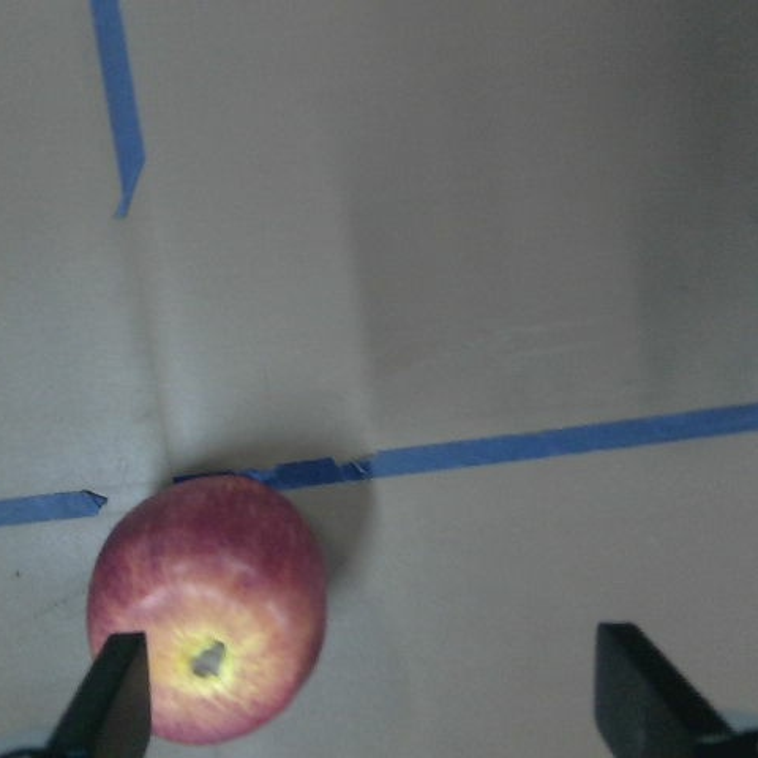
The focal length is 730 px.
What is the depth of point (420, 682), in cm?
27.2
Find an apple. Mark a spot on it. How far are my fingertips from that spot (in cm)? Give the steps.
Where the fingertips would meet: at (366, 643), depth ≈ 16.0 cm
Apple: at (212, 569), depth ≈ 20.6 cm
Forward = object depth - fingertip depth = 20.6 - 16.0 = 4.6 cm
Right of the fingertips ≈ -4.0 cm
Down from the fingertips ≈ -0.4 cm
Total distance = √(forward² + right² + down²) = √(4.6² + (-4.0)² + (-0.4)²) = 6.1 cm
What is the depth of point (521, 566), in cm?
26.4
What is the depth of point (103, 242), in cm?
25.5
